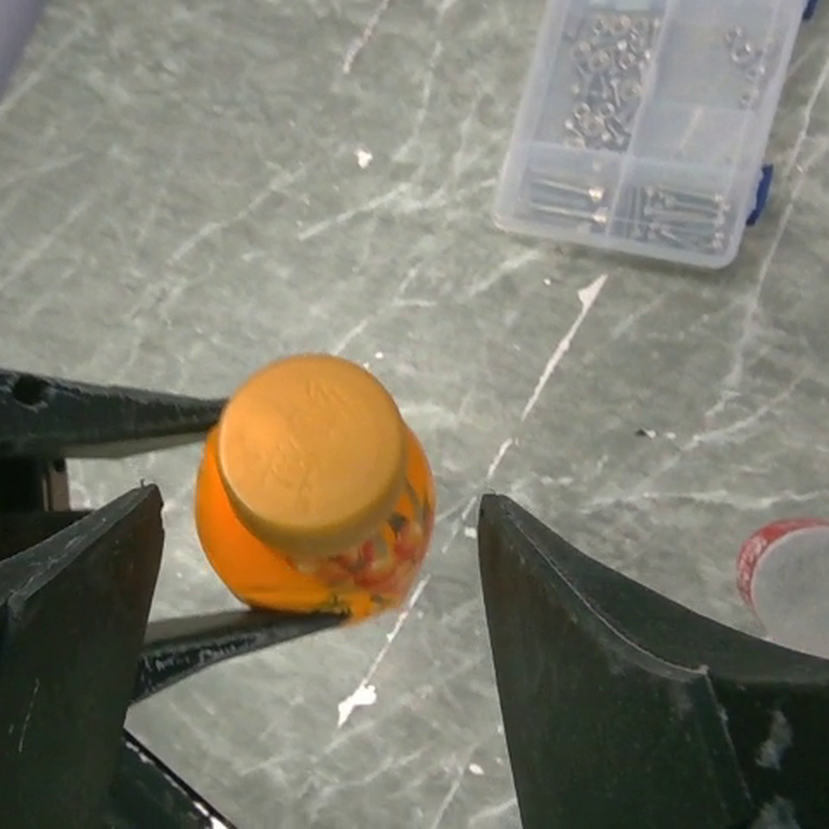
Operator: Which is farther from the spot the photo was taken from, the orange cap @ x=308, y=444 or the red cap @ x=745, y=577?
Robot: The red cap.
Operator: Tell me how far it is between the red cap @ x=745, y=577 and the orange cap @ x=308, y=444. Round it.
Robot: About 29 cm apart.
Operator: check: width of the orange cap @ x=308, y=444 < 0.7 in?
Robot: no
